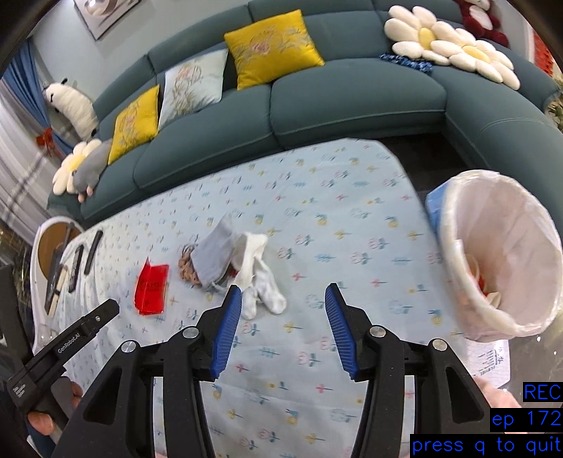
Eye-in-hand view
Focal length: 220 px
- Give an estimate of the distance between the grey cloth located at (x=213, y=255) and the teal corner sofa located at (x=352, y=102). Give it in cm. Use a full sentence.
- As the crow flies, the grey cloth located at (x=213, y=255) to the teal corner sofa located at (x=352, y=102) is 65.8 cm.
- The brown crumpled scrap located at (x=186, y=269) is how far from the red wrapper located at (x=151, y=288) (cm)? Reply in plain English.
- Straight-line distance, the red wrapper located at (x=151, y=288) to the brown crumpled scrap located at (x=186, y=269): 8.5 cm.
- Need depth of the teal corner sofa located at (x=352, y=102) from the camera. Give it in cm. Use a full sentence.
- The teal corner sofa located at (x=352, y=102) has a depth from the camera of 60.6 cm.
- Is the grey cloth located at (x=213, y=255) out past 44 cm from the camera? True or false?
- false
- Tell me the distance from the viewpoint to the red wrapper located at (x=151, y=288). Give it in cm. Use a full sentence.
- The depth of the red wrapper located at (x=151, y=288) is 31.5 cm.
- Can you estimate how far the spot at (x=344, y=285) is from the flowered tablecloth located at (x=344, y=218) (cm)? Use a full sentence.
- The distance from the flowered tablecloth located at (x=344, y=218) to the spot at (x=344, y=285) is 9.5 cm.
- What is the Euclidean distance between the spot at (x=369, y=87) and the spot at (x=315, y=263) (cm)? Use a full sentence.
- The direct distance between the spot at (x=369, y=87) and the spot at (x=315, y=263) works out to 69.2 cm.
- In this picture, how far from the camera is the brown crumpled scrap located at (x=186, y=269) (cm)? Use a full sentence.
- The depth at the brown crumpled scrap located at (x=186, y=269) is 30.9 cm.
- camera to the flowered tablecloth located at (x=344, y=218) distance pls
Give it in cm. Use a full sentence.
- From the viewpoint of this photo, the flowered tablecloth located at (x=344, y=218) is 28.9 cm away.
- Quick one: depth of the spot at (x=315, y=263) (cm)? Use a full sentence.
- From the viewpoint of this photo, the spot at (x=315, y=263) is 26.8 cm away.
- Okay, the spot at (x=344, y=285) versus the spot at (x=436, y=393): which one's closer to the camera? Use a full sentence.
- Between the spot at (x=344, y=285) and the spot at (x=436, y=393), the lens is nearest to the spot at (x=436, y=393).
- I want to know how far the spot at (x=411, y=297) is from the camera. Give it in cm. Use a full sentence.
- The spot at (x=411, y=297) is at a depth of 20.7 cm.
